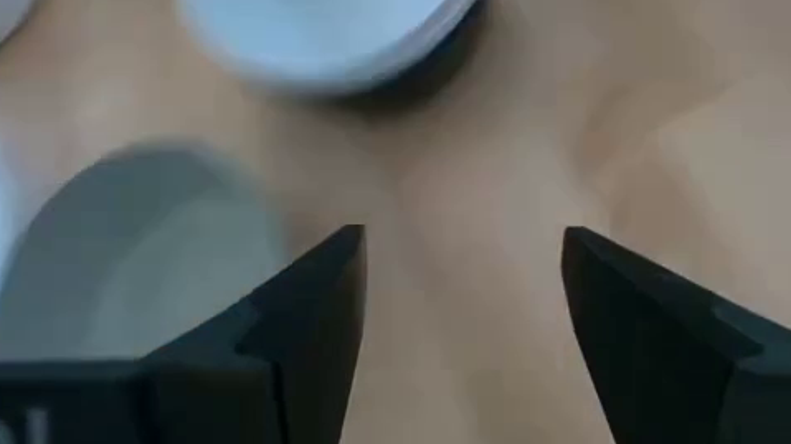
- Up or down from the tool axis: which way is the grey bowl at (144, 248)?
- Down
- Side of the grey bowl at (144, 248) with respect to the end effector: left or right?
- Left
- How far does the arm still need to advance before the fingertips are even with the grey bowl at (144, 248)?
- 17.0 centimetres
